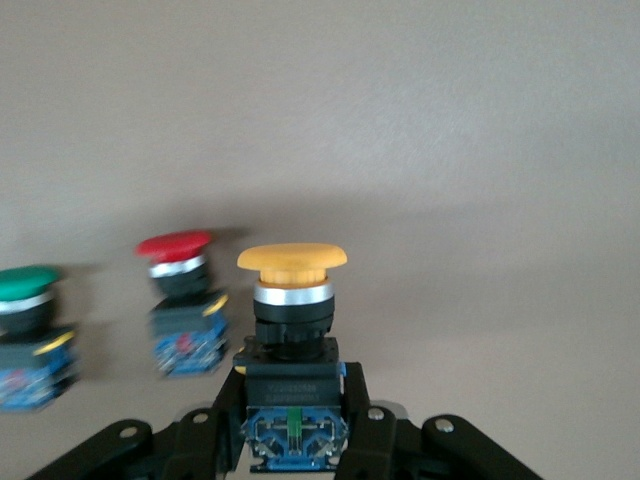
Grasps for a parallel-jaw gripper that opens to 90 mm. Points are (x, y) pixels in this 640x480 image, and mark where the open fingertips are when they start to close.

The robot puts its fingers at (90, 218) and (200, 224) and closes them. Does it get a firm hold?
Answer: No

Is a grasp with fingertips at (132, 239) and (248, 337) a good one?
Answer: Yes

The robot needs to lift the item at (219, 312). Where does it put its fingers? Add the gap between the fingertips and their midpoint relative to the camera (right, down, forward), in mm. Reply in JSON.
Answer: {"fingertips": [[144, 301], [244, 294]], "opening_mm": 61, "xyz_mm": [-76, 34, 230]}

